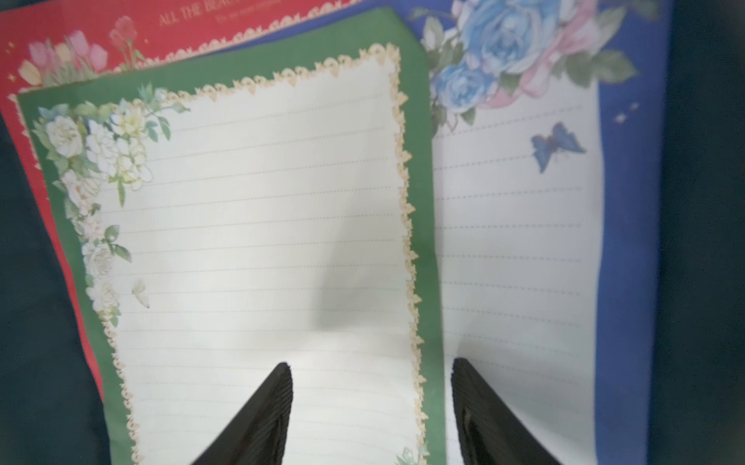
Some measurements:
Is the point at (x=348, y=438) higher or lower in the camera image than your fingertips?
lower
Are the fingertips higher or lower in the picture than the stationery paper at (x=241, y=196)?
lower
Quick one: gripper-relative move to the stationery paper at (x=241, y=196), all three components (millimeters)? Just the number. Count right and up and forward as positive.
[-50, 53, 33]
